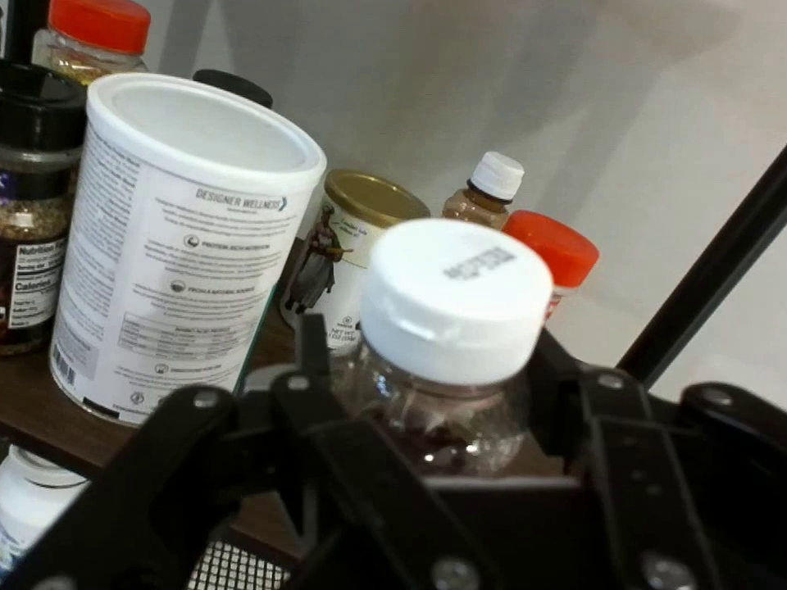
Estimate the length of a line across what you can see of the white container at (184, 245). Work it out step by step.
Real size ≈ 9.3 cm
Edge pixels: (69, 239), (281, 270)
Size in pixels = √((281 - 69)² + (270 - 239)²) = 214 px
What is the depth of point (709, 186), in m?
0.53
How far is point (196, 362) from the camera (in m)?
0.27
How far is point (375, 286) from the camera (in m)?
0.14
